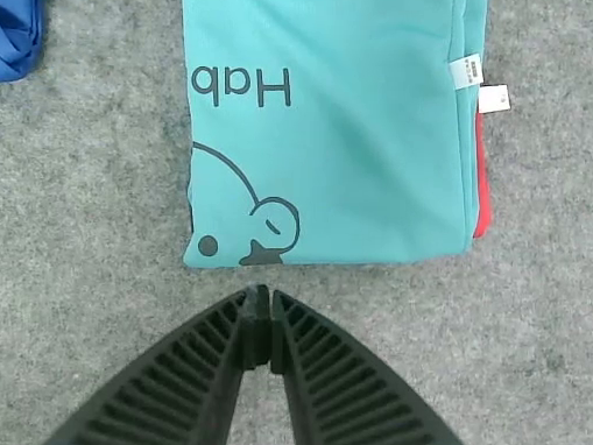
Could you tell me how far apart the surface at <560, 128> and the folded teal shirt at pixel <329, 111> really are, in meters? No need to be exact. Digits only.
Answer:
0.16
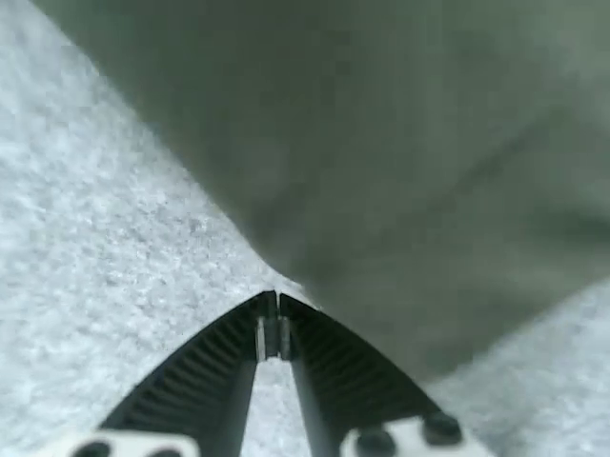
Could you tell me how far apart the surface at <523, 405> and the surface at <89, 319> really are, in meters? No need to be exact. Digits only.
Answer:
0.18
